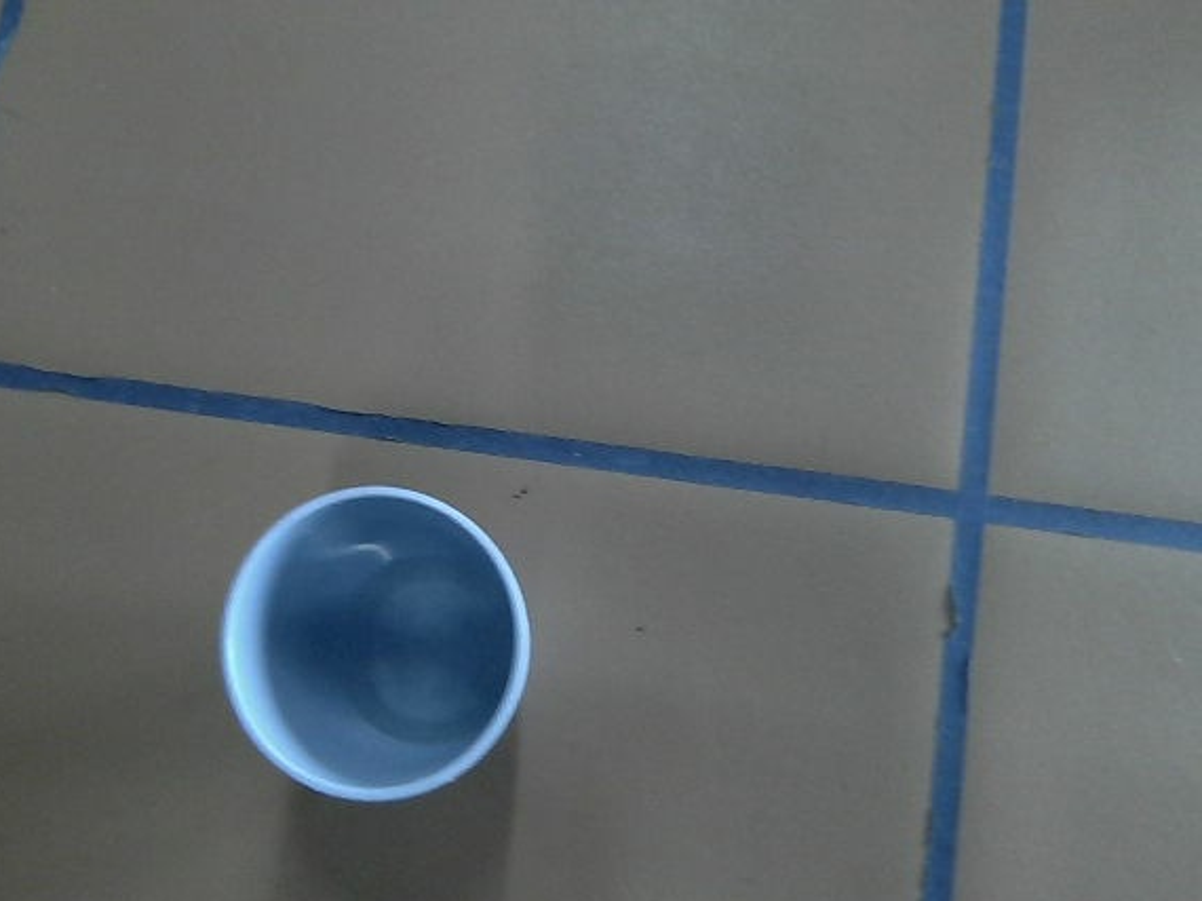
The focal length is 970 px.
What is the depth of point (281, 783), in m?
0.35
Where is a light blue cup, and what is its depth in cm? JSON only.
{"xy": [374, 623], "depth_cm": 33.6}
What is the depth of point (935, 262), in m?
0.36
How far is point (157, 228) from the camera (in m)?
0.38
